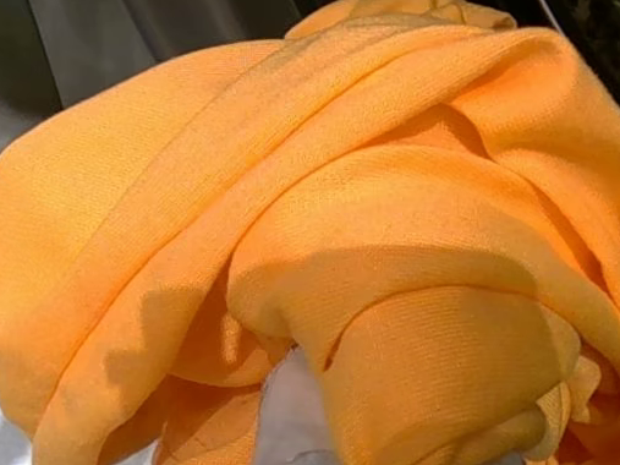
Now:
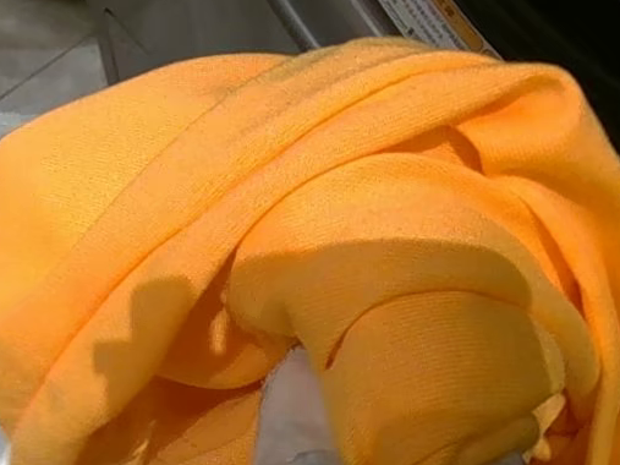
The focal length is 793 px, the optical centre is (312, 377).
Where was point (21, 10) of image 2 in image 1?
[14, 129]
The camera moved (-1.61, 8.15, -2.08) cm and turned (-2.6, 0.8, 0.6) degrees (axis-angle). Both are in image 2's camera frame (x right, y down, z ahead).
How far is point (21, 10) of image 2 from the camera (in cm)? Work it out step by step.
Match in image 1: (14, 129)
Lens distortion: small
With the camera's turn undone = (14, 129) rotated by (2.6, -0.8, -0.6) degrees = (-6, 91)
Parallax in y = 91 - 10 = 81 px
Pixels from centre = 91 - 377 = -286 px
Depth = (focal length · move down - pixels from centre · move ahead) / parallax = (793 · 8.15 - (-286) · (-2.08)) / 81 = (6462.95 - 594.88) / 81 = 5868.07 / 81 = 72.4 cm
